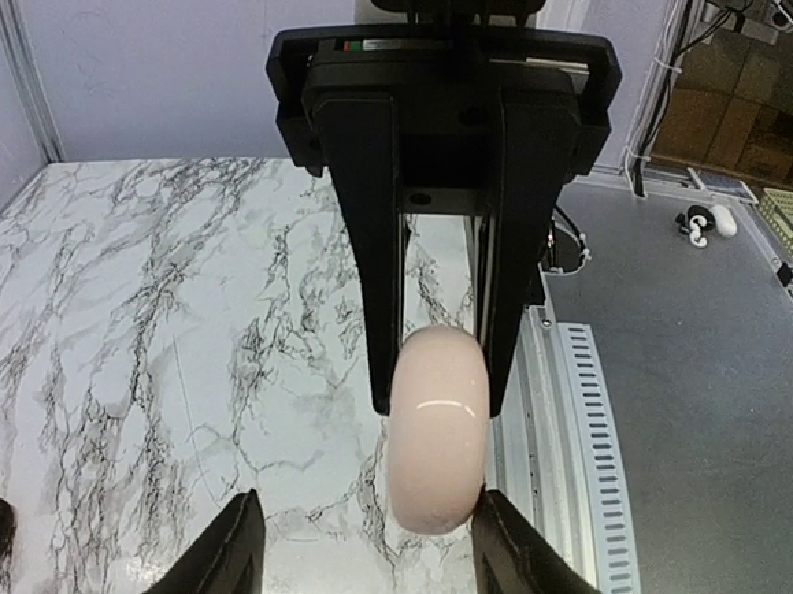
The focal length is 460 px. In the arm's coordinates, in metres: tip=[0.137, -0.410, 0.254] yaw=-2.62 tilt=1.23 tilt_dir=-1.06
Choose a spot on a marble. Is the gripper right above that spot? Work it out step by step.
Marble: at (143, 351)
Where the gripper would land: below the picture
Error right in the picture ≈ -0.212 m
Error up in the picture ≈ 0.214 m
Picture right, in the arm's axes = (cos(yaw), sin(yaw)) = (cos(-2.62), sin(-2.62)) = (-0.867, -0.498)
Picture up, in the arm's axes = (-sin(yaw), cos(yaw)) = (0.498, -0.867)
Move = error right × picture right + error up × picture up = -0.212 × (-0.867, -0.498) + 0.214 × (0.498, -0.867) = (0.290, -0.080) m
New position = tip + move = (0.137, -0.410) + (0.290, -0.080) = (0.427, -0.490) m
Distance to move = √(0.290² + (-0.080)²) = 0.301 m
Lined up (within 0.02 m)? 0.301 ≥ 0.02, so no
